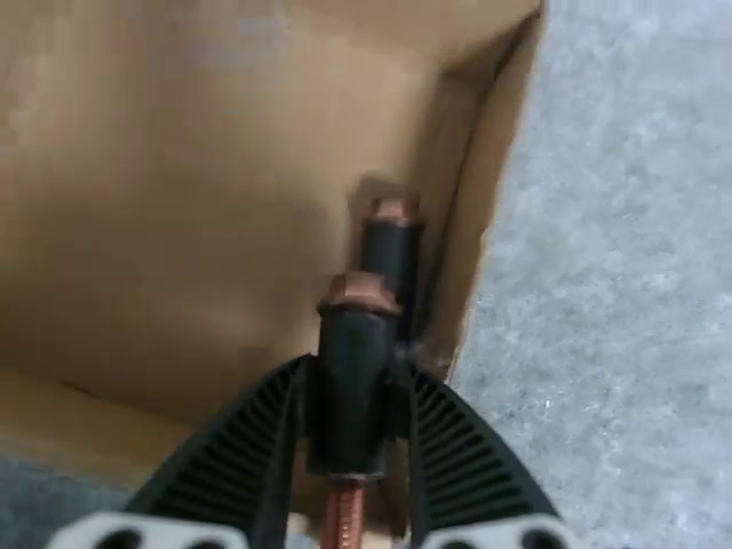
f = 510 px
Prompt: Tell me the distance from the camera to the cardboard box near x=173, y=172. (in m) Number only.
Response: 0.17

Prompt: What's the length of the vector from the cardboard box near x=173, y=172 to the surface at x=222, y=47, in m? Number only.
Response: 0.05

Prompt: Find the depth of the surface at x=683, y=56. (in m) Number only.
Response: 0.19

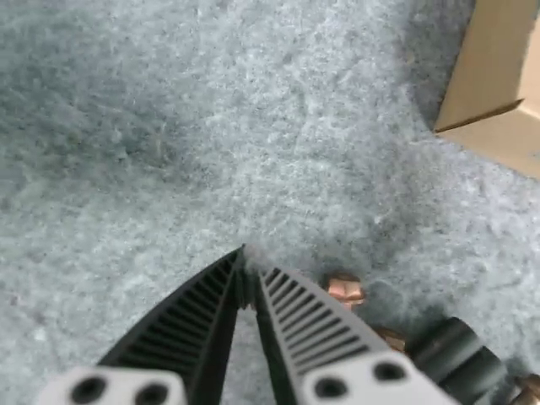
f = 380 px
Prompt: Tell me the distance from the camera to the box near x=498, y=84. (in m) Number only.
Response: 0.15

Prompt: What's the length of the vector from the surface at x=282, y=159 to the box near x=498, y=84, in m? Number only.
Response: 0.09

Prompt: Find the depth of the sleeve near x=456, y=349. (in m) Number only.
Response: 0.17

